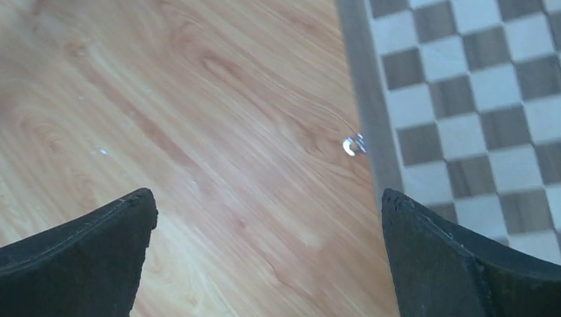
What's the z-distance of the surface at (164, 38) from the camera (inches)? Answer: 15.3 in
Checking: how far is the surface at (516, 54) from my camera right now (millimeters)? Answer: 271 mm
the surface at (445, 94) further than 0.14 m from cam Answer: yes
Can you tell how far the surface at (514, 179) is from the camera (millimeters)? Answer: 265 mm
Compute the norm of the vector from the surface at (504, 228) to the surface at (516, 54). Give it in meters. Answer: 0.127 m
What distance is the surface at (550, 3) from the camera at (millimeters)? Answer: 267 mm
